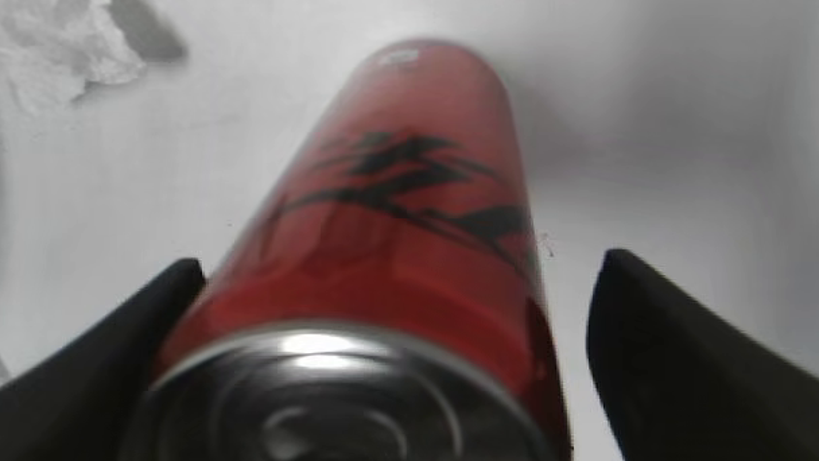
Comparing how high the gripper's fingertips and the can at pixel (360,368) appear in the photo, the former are higher.
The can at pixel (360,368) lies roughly 4 centimetres from the fingertips.
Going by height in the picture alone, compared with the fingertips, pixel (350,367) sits lower.
